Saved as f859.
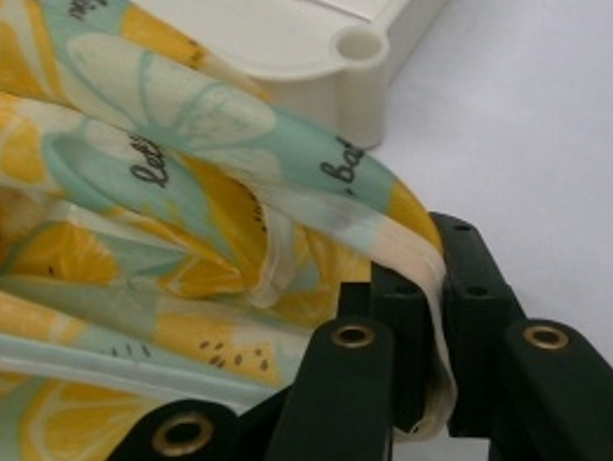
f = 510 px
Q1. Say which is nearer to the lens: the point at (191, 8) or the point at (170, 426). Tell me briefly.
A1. The point at (170, 426) is nearer.

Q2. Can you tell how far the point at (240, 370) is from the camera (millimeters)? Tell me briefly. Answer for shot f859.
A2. 108 mm from the camera.

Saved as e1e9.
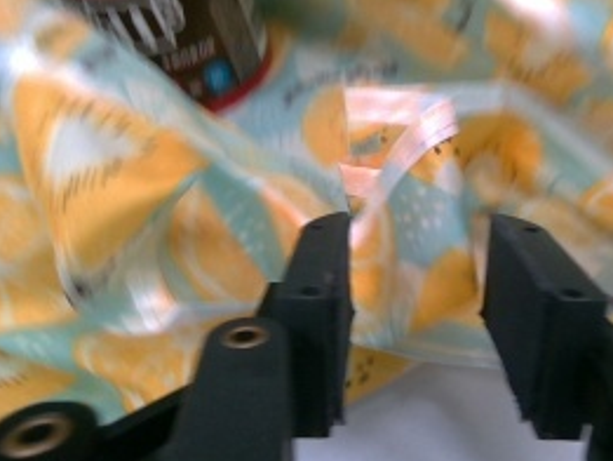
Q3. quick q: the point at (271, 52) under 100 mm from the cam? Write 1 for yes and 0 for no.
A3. 0

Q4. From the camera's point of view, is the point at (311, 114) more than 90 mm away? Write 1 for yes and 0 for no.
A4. 1

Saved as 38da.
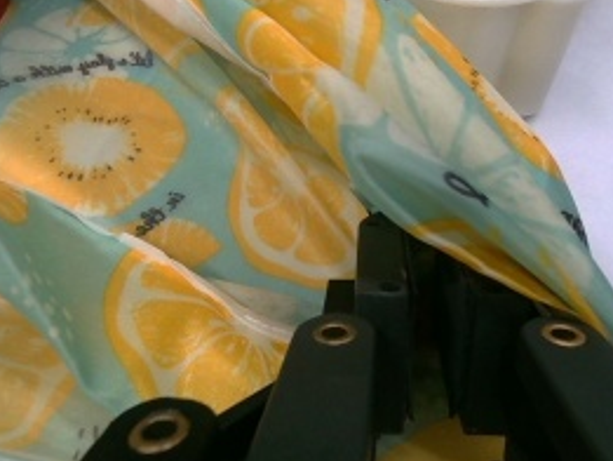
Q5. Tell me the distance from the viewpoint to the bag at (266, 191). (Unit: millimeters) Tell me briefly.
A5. That's 107 mm.

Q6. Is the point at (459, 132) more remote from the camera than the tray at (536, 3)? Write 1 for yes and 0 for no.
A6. 0

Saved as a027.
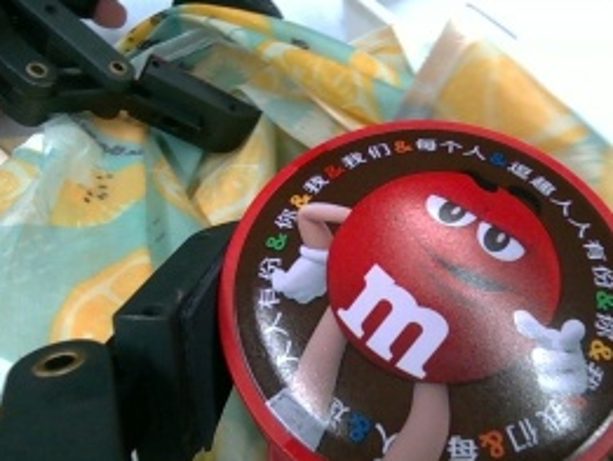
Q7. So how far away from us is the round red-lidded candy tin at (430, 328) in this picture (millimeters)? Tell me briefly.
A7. The depth is 71 mm.

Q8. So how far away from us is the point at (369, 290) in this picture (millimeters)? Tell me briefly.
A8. Depth: 75 mm.

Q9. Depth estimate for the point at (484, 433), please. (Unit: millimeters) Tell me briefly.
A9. It's 64 mm away.

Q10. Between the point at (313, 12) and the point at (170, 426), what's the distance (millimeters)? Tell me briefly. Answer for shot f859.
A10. 180 mm

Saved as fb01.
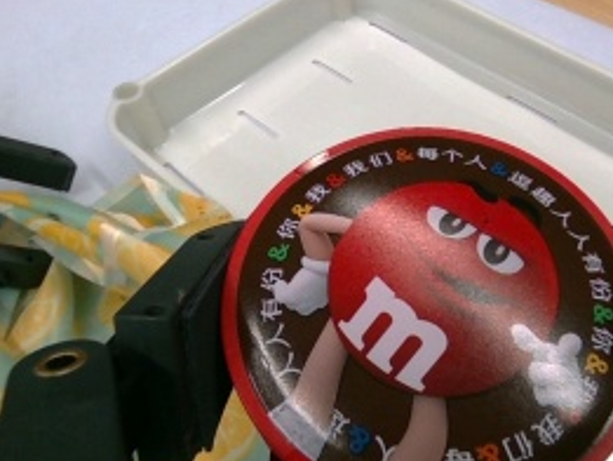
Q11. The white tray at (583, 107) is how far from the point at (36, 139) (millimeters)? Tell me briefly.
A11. The distance is about 326 mm.

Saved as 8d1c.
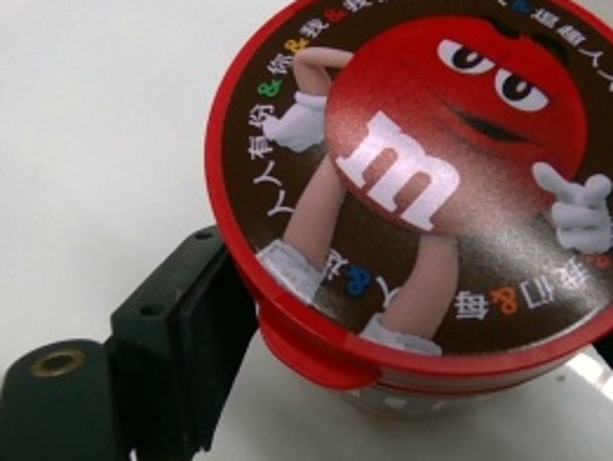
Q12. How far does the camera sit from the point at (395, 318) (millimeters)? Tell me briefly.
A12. It's roughly 59 mm from the lens.

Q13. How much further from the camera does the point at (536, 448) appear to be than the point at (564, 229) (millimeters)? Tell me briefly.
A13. That's about 54 mm.

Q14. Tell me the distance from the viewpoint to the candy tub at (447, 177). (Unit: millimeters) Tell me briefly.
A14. Around 65 mm.

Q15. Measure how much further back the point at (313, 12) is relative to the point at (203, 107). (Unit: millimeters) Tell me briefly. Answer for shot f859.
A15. That's about 113 mm.

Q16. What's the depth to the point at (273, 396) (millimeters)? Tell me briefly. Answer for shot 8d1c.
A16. Maybe 128 mm.

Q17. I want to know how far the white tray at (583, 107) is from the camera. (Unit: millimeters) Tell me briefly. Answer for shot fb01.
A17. The camera is 276 mm from the white tray at (583, 107).

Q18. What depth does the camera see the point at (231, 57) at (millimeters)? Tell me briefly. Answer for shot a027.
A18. 168 mm or so.

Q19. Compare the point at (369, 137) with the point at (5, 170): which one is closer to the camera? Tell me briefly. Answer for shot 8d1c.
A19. The point at (369, 137) sits closer.

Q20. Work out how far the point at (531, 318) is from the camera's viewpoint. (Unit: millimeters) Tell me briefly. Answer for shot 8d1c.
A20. The camera is 58 mm from the point at (531, 318).

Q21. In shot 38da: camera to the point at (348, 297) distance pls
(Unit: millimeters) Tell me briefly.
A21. That's 83 mm.

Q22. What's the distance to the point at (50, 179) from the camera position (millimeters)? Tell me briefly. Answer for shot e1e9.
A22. The point at (50, 179) sits about 136 mm away.

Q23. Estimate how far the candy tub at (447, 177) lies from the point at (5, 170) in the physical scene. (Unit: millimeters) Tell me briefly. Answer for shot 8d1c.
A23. About 143 mm.

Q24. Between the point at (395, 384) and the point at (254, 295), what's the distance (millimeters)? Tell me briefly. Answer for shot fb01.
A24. I'd say 26 mm.

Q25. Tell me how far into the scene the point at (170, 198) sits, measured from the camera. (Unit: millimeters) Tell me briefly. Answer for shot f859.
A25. Looks like 110 mm.

